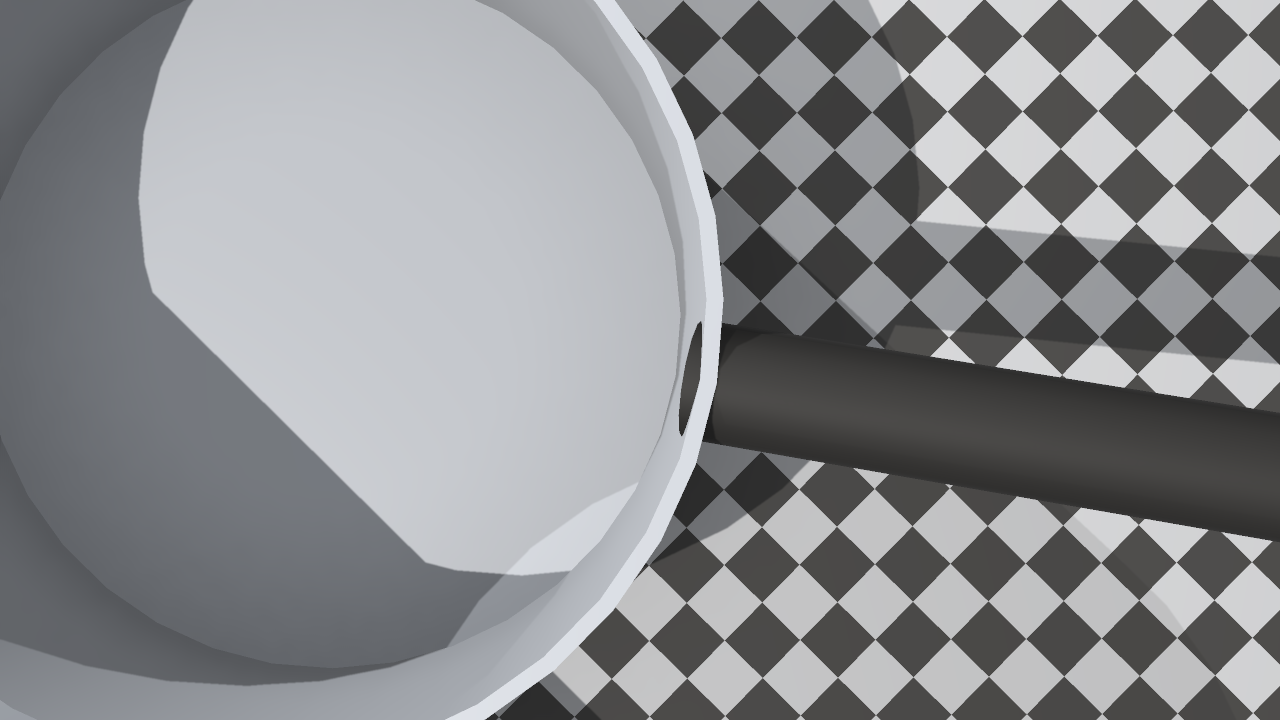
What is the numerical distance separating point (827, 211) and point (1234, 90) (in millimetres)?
97

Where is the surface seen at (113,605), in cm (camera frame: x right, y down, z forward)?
(-11.7, 5.5, 40.2)

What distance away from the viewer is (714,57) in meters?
0.414

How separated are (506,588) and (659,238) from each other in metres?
0.087

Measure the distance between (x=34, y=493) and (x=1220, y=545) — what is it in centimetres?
27.0

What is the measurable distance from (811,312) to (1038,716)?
0.106 meters

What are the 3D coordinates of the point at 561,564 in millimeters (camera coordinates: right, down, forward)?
(-18, 46, 409)

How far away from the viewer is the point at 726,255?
0.414 metres

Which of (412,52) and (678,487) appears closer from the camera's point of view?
(678,487)

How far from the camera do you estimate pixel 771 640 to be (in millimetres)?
413

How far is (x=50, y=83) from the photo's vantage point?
0.401 m

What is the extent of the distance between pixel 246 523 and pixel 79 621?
0.149ft

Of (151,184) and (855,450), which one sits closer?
(855,450)

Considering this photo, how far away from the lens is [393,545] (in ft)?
1.344

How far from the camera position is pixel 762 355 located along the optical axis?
1.048ft

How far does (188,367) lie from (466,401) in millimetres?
64

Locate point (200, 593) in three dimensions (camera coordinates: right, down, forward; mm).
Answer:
(-100, 53, 409)

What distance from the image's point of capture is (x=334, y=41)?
41.0cm

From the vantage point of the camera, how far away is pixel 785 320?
1.357 feet

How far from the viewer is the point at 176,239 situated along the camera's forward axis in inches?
16.13

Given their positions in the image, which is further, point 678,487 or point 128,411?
point 128,411
